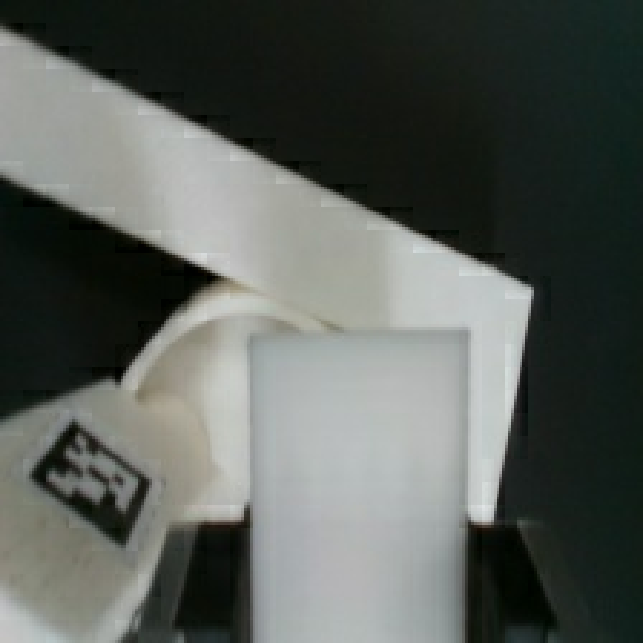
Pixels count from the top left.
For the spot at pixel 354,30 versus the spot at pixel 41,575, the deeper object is the spot at pixel 354,30.
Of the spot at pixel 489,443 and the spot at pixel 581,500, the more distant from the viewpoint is the spot at pixel 581,500.
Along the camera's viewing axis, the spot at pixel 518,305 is 137 mm out.
